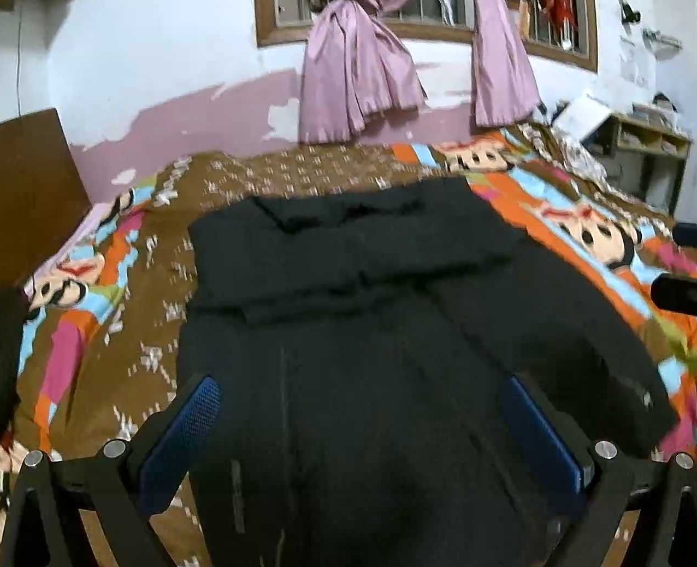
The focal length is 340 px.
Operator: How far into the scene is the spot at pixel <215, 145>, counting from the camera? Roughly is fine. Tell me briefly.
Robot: The spot at pixel <215, 145> is at a depth of 45 in.
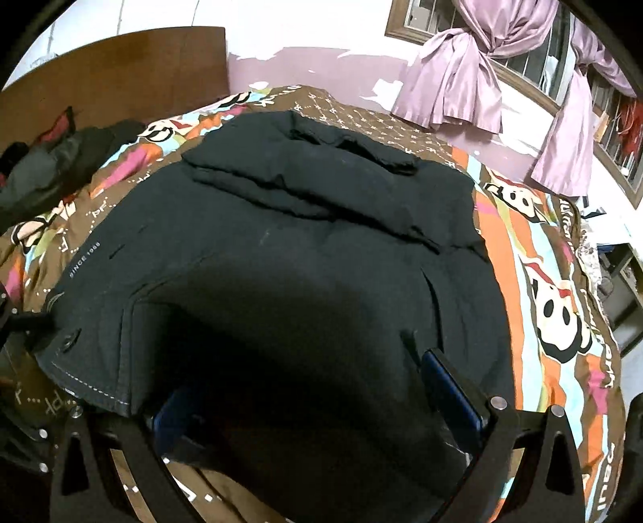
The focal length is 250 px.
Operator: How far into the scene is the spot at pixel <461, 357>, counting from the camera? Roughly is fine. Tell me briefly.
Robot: The spot at pixel <461, 357> is at a depth of 8 in.
